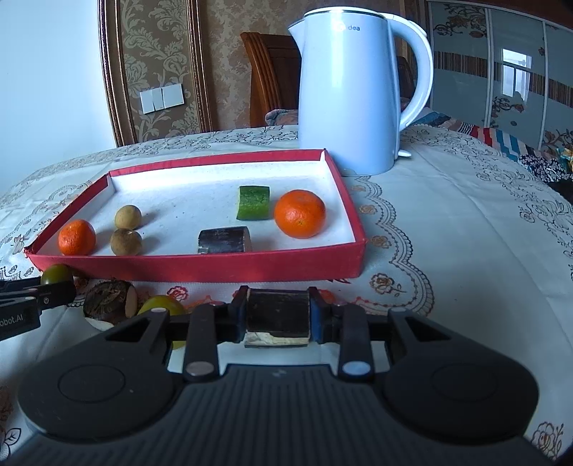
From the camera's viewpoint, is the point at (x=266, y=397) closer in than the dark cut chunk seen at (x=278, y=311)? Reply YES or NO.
YES

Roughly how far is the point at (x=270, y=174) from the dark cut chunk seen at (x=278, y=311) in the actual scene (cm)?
23.6 centimetres

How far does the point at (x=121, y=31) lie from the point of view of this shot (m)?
0.644 metres

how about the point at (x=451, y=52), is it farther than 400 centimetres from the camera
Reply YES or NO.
NO

